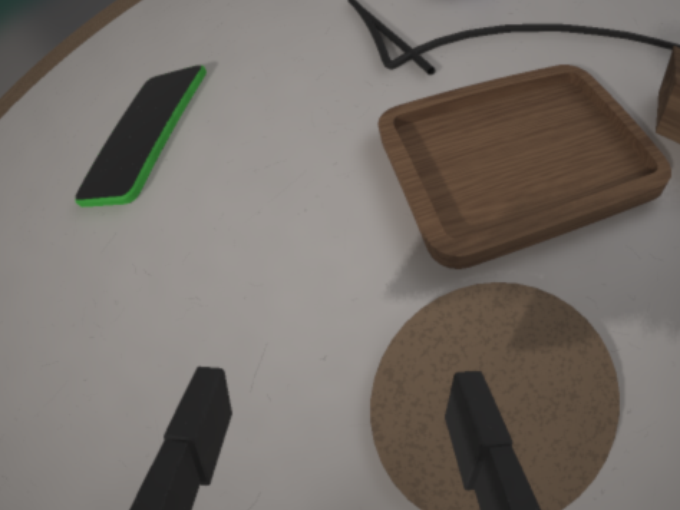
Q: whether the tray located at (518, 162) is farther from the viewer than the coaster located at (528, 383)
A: Yep
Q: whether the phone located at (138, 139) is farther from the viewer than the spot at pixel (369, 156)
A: Yep
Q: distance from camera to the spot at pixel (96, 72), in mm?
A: 391 millimeters, roughly.
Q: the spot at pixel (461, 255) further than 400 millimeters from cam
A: Nope
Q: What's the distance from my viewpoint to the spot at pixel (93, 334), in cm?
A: It's roughly 19.3 centimeters from the lens.
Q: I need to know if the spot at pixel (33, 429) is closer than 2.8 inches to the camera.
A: Nope
